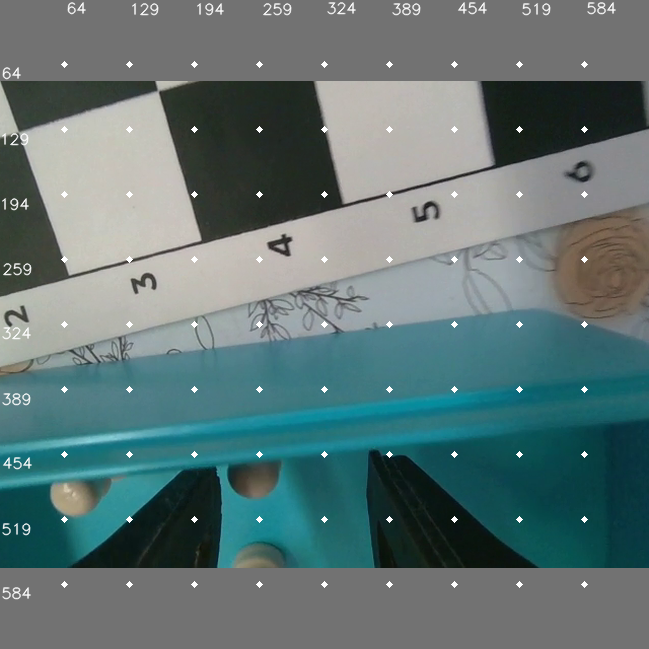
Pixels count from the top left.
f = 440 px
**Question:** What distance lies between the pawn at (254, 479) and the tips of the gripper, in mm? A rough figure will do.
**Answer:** 11 millimeters

